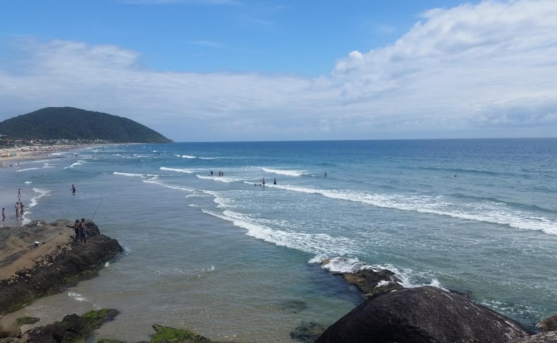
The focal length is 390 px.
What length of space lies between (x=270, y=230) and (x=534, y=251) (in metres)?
14.1

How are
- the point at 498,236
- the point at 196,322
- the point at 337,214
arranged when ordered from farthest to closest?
the point at 337,214
the point at 498,236
the point at 196,322

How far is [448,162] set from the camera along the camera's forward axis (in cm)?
7469

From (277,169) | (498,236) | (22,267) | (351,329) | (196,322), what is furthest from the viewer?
(277,169)

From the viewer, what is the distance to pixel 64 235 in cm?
1991

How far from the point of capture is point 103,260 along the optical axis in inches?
712

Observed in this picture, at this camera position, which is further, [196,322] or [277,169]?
[277,169]

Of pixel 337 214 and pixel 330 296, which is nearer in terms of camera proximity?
pixel 330 296

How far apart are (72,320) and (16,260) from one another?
588 centimetres

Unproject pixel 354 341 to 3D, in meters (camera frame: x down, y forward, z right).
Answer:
(3.46, 7.89, 1.55)

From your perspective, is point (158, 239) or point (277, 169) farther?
point (277, 169)

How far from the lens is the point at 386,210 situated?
29547mm

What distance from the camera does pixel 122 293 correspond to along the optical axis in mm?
14617

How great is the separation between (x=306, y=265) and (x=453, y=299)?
31.9 ft

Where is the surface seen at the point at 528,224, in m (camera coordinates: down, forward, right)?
(3.31, 24.11, 15.53)

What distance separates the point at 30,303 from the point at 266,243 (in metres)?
11.1

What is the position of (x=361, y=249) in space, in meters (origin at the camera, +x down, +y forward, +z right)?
(4.00, 19.95, 4.28)

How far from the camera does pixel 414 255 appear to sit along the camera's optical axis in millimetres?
18859

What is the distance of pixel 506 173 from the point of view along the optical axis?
5319 centimetres

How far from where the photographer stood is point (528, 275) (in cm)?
1598

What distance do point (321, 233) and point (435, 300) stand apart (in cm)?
1520

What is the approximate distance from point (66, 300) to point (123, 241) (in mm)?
7905

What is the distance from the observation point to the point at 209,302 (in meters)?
13.8
